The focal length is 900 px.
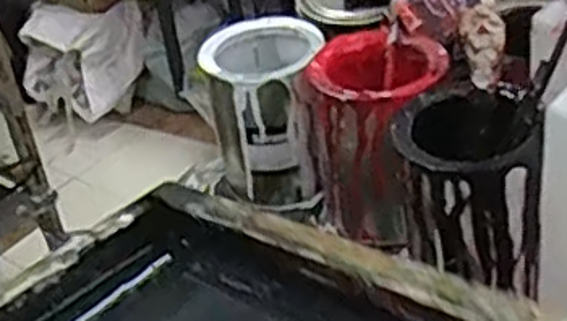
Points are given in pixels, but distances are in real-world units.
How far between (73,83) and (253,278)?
2.085 m

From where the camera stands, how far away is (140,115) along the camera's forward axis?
275.3 cm

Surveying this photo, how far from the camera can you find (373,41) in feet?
2.460

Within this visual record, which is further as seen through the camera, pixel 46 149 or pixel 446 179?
pixel 46 149

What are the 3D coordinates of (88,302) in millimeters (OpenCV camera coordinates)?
(-157, 114, 736)

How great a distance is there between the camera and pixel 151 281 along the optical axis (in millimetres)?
780

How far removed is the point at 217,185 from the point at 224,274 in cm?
16.9

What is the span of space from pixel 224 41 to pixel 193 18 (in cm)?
170.2

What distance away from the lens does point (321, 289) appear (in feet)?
2.135

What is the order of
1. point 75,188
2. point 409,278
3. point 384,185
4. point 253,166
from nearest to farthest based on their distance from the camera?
point 409,278 < point 384,185 < point 253,166 < point 75,188

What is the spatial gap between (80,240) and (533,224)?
1.206 ft

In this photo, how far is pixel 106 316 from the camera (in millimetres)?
764

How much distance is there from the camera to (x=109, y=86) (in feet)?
8.864

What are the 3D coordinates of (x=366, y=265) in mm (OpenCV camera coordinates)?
(56, 70, 605)

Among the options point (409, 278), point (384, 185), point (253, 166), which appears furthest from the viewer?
point (253, 166)

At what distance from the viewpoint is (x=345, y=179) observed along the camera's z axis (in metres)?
0.728

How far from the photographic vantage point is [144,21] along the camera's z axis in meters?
2.747

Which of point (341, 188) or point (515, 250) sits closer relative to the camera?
point (515, 250)

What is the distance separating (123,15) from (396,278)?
2.270 metres

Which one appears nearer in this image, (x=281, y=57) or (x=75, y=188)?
(x=281, y=57)

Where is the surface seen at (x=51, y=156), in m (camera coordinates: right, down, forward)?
(-0.693, -0.012, 2.726)

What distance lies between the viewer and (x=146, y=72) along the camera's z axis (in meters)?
2.758

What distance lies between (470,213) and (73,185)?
2.142m
